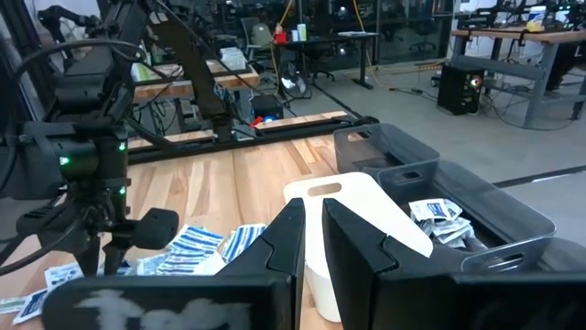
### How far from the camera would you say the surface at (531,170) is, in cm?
217.7 cm from the camera.

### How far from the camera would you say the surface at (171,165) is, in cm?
73.7 cm from the camera.

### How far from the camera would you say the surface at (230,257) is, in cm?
43.2 cm from the camera.

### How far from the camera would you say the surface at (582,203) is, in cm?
183.6 cm from the camera.

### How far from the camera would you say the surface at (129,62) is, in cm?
38.2 cm from the camera.

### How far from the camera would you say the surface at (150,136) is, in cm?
76.0 cm from the camera.

